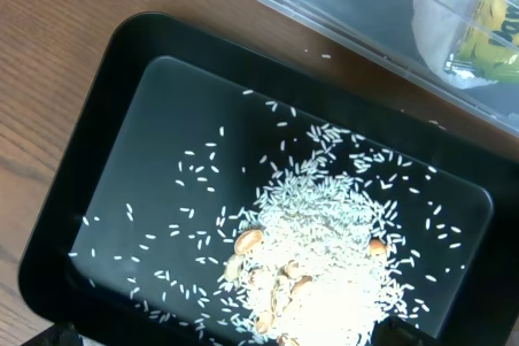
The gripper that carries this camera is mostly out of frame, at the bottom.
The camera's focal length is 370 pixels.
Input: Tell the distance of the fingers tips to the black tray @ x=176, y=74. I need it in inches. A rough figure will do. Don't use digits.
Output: Eight inches
